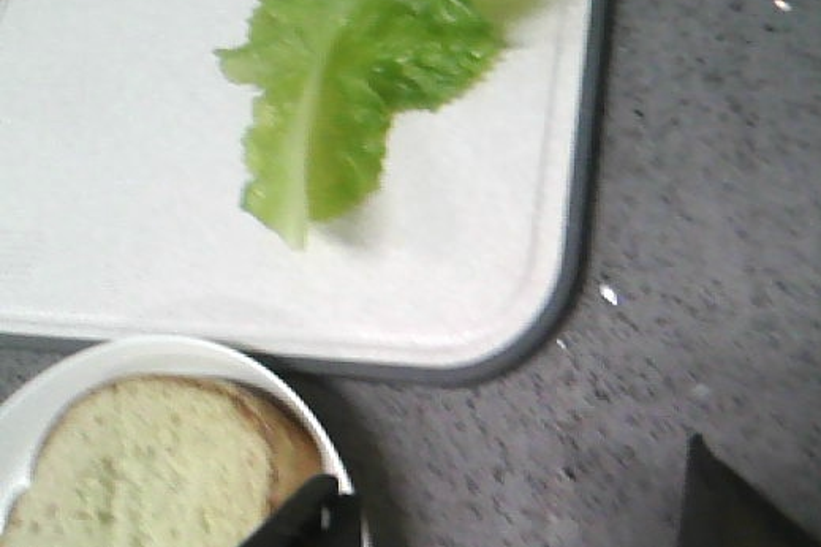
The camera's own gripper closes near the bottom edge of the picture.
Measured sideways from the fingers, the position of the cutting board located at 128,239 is 6.0 in to the left.
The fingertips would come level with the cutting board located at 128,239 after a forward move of 7.9 in.
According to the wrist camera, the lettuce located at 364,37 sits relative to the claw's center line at 2.5 in up.
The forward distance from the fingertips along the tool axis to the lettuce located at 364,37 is 7.9 in.
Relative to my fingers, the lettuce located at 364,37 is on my left.
